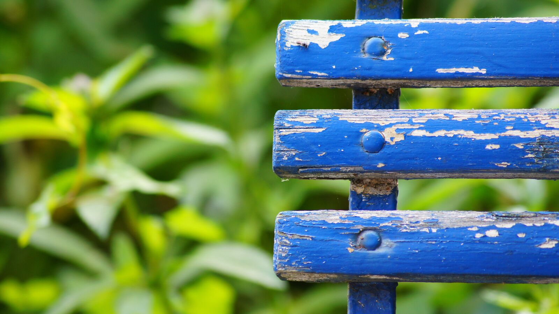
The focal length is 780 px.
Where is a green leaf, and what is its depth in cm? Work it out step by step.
Pixel: (165, 128)
Edge pixels: (108, 121), (230, 140)
Apparent size = sqrt((230 - 108)^2 + (140 - 121)^2) = 123 px
Real size ≈ 10.0 cm
Distance from the camera = focal length * real size / apparent size = 780 * 10.0 / 123 = 63.4 cm
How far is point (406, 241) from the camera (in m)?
0.454
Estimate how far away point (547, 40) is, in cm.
45.1
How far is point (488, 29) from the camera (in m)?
0.454
